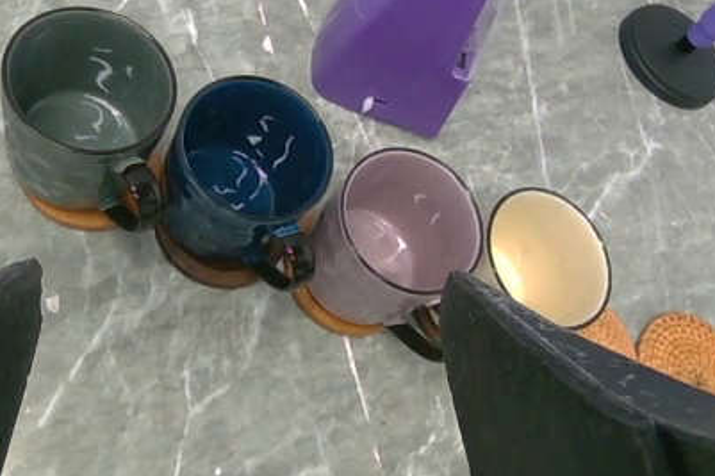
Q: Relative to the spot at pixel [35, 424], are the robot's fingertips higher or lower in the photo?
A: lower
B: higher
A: B
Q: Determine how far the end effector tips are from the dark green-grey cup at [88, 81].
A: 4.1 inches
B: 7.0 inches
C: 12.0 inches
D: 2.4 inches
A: C
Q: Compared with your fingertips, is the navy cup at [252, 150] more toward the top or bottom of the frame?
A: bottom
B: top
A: B
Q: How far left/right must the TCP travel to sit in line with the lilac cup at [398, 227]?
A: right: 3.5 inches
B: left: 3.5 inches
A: A
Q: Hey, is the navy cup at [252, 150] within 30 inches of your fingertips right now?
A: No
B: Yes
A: B
